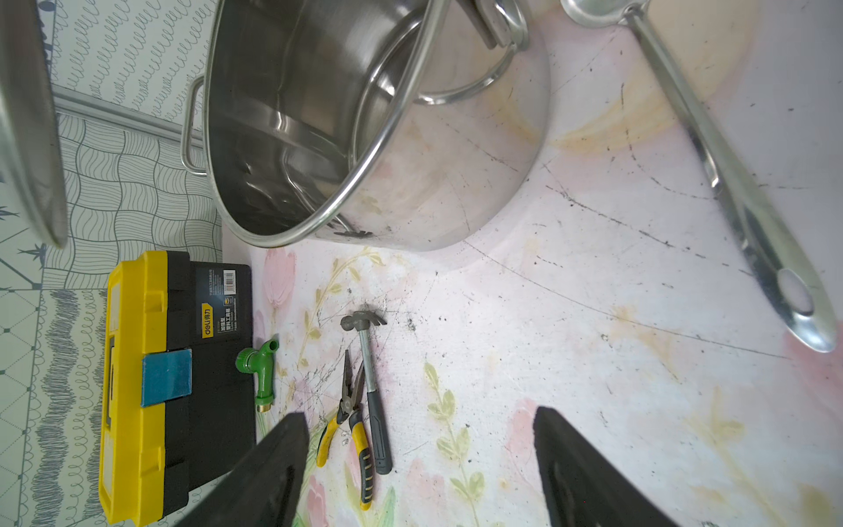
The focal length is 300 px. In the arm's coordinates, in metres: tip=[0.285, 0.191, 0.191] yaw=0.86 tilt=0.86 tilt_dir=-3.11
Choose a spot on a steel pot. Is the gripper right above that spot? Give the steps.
Steel pot: at (376, 106)
Where the gripper would land: (557, 352)
Gap right in the image ≈ -0.193 m
Gap up in the image ≈ 0.261 m
Image right, in the arm's axes = (cos(yaw), sin(yaw)) = (cos(0.86), sin(0.86)) = (0.652, 0.758)
Image up, in the arm's axes = (-sin(yaw), cos(yaw)) = (-0.758, 0.652)
Move = gap right * image right + gap up * image up = -0.193 * (0.652, 0.758) + 0.261 * (-0.758, 0.652) = (-0.324, 0.024) m
New position = tip + move = (0.285, 0.191) + (-0.324, 0.024) = (-0.039, 0.215) m
Distance to move = sqrt((-0.324)^2 + 0.024^2) = 0.325 m
Lined up (within 0.02 m)? 0.325 >= 0.02, so no
